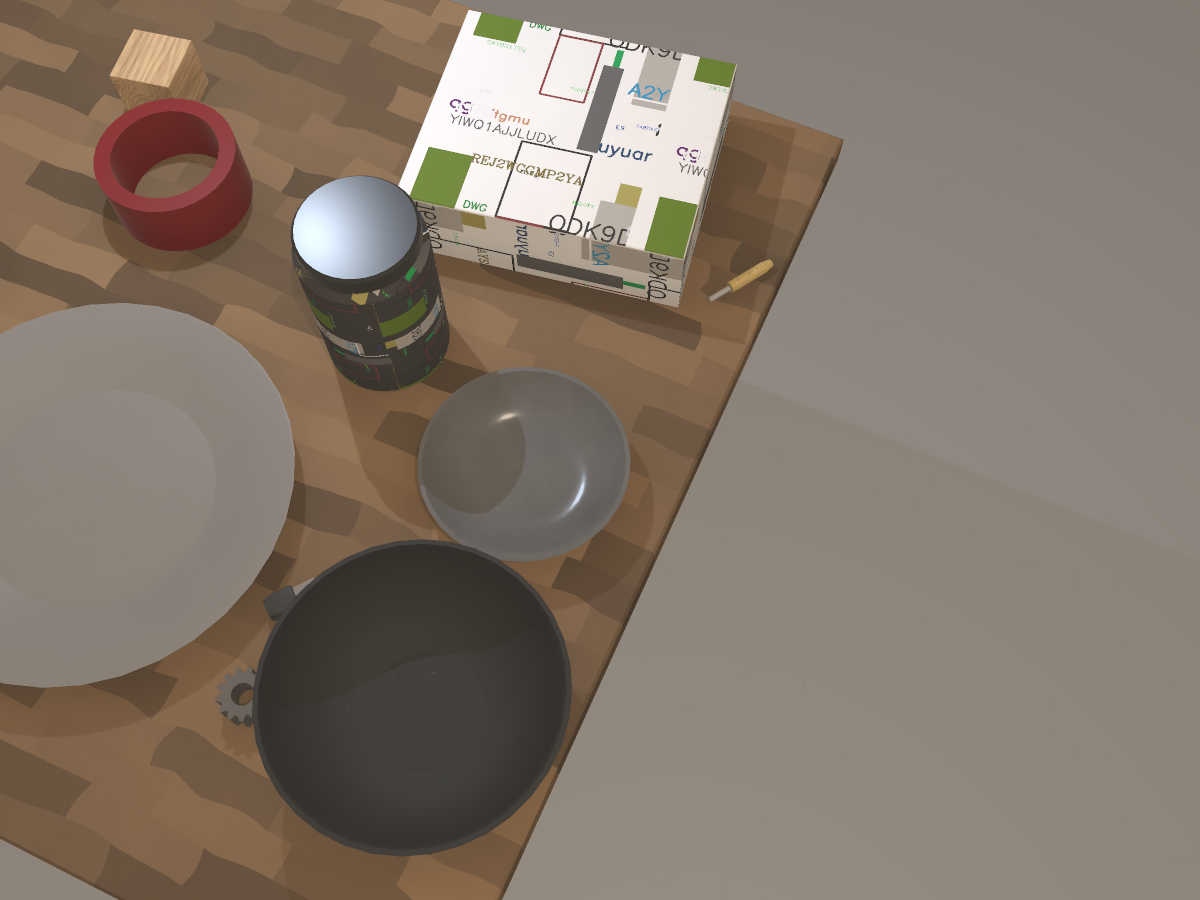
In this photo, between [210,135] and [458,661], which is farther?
[210,135]

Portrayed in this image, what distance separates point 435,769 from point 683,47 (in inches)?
62.07

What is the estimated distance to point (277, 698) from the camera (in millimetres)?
707

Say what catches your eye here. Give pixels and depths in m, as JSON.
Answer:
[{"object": "plate", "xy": [130, 488], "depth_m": 0.798}, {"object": "bowl", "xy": [412, 697], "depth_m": 0.742}]

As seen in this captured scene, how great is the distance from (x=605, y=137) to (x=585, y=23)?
1.30 meters

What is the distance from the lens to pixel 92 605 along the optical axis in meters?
0.77

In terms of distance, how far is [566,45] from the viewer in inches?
34.63

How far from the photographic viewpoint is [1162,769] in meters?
1.54

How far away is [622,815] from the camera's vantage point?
1511mm

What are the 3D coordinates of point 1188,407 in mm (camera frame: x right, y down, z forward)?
(850, -61, 1750)

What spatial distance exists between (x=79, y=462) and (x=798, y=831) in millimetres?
1027

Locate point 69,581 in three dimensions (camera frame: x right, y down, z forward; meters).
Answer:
(-0.337, 0.084, 0.771)

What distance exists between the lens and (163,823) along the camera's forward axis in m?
0.71

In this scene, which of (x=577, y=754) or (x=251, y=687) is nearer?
(x=251, y=687)

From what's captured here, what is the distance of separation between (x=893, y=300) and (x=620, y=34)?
658mm

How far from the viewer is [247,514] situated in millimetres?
781

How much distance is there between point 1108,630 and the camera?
1.61 meters
